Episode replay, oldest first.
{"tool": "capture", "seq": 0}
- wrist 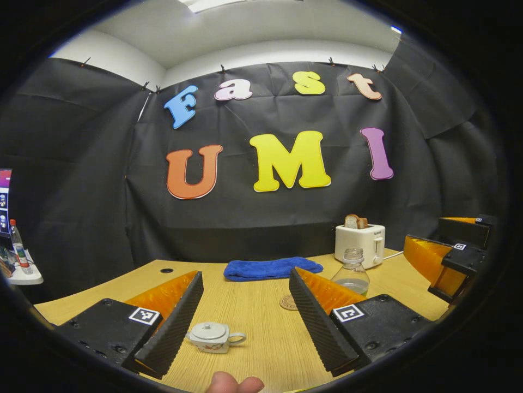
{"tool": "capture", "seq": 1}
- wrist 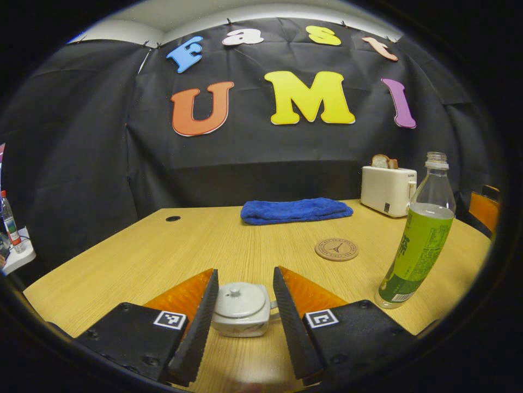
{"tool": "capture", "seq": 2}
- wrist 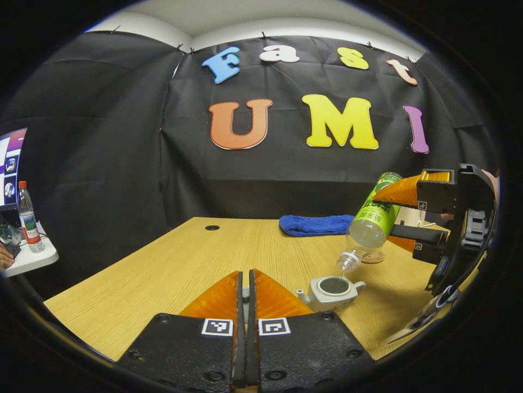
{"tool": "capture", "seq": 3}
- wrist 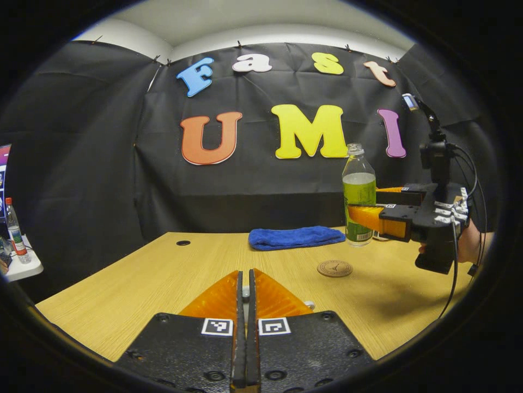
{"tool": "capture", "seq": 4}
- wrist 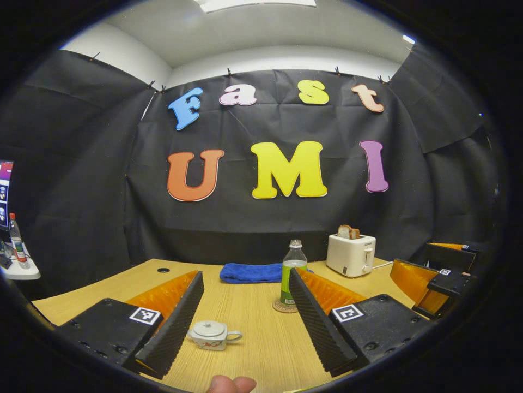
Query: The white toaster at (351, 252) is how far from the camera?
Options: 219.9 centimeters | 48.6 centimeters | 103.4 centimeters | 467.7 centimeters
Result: 48.6 centimeters
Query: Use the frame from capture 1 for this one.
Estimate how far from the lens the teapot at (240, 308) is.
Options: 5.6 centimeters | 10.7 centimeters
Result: 10.7 centimeters
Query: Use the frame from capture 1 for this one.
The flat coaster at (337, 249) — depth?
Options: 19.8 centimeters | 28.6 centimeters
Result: 28.6 centimeters
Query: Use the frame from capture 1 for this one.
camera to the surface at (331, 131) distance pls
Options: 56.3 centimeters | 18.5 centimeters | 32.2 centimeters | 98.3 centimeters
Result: 56.3 centimeters
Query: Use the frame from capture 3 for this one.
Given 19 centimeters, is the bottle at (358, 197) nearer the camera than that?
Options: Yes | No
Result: No
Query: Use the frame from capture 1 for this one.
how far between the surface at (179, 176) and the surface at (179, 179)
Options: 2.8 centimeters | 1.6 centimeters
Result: 1.6 centimeters
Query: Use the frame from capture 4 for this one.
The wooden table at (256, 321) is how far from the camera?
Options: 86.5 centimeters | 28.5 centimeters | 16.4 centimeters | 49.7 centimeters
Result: 28.5 centimeters
